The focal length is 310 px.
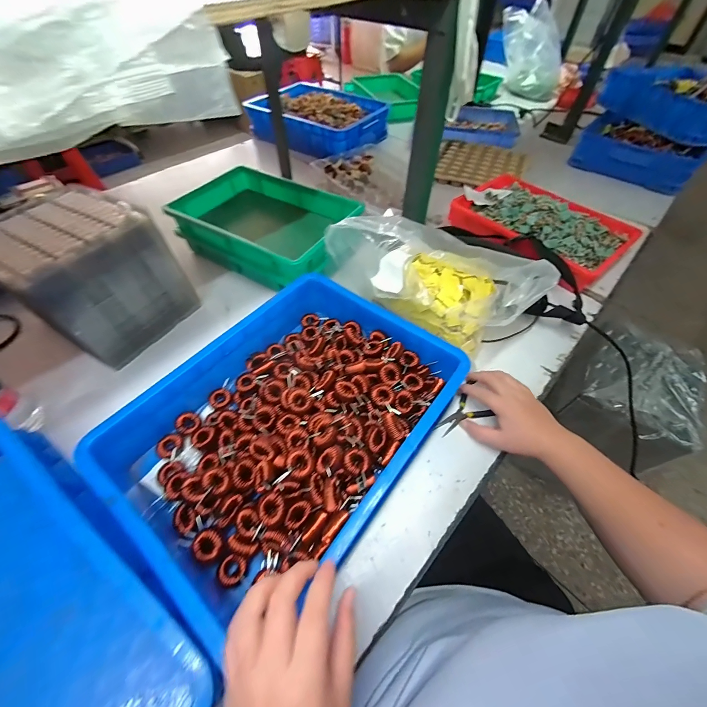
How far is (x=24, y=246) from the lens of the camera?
0.464m

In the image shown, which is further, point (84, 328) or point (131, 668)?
point (84, 328)

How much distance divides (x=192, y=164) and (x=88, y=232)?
79.7 centimetres

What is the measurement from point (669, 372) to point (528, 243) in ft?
1.787

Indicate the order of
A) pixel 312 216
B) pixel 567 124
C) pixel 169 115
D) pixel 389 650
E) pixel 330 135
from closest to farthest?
pixel 169 115 → pixel 389 650 → pixel 312 216 → pixel 330 135 → pixel 567 124

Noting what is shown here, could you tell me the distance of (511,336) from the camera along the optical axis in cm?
57.8

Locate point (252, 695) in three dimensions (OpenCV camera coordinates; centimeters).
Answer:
(-7.0, 23.8, 21.4)

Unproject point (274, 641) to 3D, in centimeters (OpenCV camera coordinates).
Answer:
(-5.8, 21.3, 22.7)

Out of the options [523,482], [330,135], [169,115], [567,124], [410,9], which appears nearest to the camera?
[169,115]

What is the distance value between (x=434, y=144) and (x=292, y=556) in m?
0.673

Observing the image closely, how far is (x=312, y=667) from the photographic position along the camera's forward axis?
22.6 centimetres

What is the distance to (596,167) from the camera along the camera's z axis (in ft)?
3.540

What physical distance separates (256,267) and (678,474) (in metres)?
1.878

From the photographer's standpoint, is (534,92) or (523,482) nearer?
(523,482)

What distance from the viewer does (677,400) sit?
2.551 feet

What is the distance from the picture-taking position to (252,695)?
0.704 feet

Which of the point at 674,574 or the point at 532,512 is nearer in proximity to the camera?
the point at 674,574

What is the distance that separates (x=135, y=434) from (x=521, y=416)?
1.788 ft

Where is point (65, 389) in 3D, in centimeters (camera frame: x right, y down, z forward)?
(-49.0, 6.1, 52.3)

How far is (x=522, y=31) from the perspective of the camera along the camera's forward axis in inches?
75.19

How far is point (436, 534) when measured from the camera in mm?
411

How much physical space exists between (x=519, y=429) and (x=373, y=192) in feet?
2.342

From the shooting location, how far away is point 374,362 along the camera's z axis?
475 millimetres
